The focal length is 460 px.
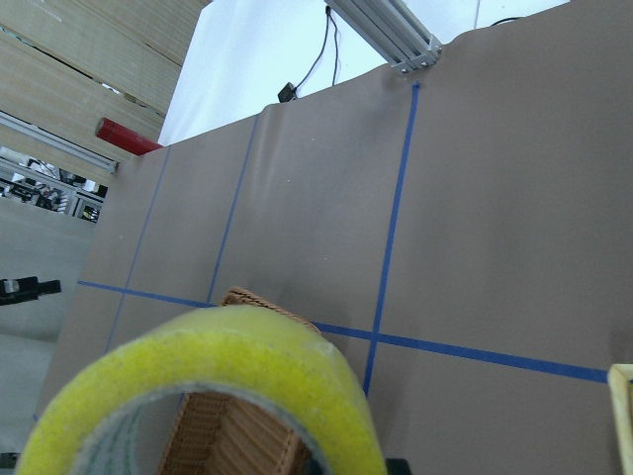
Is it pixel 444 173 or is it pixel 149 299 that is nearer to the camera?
pixel 444 173

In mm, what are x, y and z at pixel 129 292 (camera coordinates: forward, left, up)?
(1122, 461, -139)

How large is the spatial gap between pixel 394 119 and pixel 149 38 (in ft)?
6.227

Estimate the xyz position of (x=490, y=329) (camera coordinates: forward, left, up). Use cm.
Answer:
(45.4, -17.3, -9.3)

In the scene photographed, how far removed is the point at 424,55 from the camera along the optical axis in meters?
0.610

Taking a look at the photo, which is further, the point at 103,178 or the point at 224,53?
the point at 103,178

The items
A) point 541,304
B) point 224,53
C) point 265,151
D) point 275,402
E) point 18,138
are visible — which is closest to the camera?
point 275,402

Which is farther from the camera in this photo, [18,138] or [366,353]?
[18,138]

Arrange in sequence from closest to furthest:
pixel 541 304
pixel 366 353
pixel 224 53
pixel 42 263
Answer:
pixel 541 304 → pixel 366 353 → pixel 224 53 → pixel 42 263

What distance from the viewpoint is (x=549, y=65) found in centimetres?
50.3

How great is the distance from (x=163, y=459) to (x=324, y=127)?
0.567 m

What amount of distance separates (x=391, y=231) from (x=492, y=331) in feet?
0.607

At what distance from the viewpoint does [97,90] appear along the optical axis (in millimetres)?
1853

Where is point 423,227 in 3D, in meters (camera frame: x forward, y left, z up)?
(0.552, -0.129, 0.010)

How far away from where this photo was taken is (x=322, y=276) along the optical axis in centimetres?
64.8

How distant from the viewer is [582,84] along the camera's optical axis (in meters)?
0.469

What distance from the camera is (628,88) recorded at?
0.434 meters

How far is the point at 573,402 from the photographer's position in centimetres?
38.3

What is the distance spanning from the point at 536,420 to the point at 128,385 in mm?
397

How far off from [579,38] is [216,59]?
46.68 inches

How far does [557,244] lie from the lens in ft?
1.425

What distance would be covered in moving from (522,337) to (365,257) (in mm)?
226

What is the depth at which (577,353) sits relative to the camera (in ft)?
1.288
